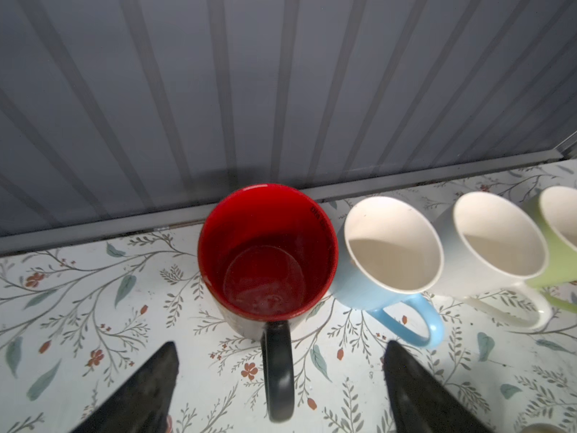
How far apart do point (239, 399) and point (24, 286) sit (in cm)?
24.7

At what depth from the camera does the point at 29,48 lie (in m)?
0.155

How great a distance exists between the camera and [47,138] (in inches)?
8.09

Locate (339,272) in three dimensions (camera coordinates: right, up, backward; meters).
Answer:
(0.044, -0.046, -0.214)

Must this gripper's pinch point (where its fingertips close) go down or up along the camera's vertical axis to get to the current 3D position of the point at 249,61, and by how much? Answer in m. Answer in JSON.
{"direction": "up", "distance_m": 0.171}

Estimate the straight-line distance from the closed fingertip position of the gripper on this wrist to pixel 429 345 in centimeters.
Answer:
15.3

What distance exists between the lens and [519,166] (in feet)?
1.476

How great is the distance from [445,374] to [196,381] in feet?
0.824

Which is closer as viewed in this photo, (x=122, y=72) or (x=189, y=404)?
(x=122, y=72)

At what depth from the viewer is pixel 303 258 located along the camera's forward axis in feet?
0.841

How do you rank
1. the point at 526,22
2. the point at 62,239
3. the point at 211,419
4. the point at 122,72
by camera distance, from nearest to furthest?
the point at 122,72 → the point at 211,419 → the point at 526,22 → the point at 62,239

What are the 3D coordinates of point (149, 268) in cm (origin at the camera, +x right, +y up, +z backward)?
(-15.7, -5.5, -26.7)

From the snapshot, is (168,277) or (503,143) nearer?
(168,277)

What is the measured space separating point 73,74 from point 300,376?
30.7 centimetres

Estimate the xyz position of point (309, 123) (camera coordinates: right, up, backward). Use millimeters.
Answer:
(22, 97, -270)

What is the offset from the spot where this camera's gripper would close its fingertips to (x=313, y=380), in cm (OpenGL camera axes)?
(2.7, -9.9, -14.3)

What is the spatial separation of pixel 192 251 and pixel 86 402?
0.152 meters

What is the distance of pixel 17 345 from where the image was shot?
21.7 cm

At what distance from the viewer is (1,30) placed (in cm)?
14.5

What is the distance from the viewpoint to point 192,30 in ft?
0.568

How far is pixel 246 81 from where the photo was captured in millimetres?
214

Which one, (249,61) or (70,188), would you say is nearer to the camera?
(249,61)

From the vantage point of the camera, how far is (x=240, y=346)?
0.243 meters

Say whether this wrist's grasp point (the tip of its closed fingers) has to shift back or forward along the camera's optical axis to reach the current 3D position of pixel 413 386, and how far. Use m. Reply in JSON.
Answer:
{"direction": "back", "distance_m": 0.019}

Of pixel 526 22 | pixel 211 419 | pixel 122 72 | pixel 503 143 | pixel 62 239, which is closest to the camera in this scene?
pixel 122 72

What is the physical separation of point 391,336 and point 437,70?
271mm

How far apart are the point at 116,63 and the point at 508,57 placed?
39.1 centimetres
